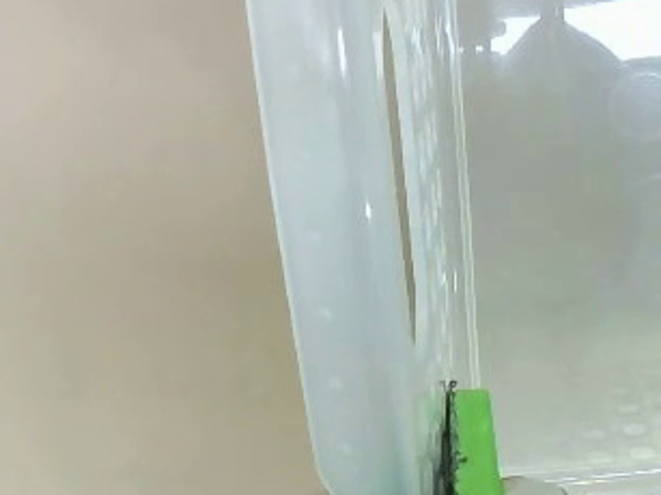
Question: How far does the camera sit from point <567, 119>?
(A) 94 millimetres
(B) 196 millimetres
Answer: B

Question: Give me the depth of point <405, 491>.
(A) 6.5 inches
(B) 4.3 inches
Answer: B

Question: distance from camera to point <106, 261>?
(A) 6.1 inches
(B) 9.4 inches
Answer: B

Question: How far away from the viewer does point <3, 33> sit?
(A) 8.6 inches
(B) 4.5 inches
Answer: A

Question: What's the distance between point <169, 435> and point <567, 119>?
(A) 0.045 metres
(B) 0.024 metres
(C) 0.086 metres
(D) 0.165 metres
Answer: D

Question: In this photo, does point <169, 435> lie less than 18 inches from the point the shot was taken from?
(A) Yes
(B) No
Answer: A

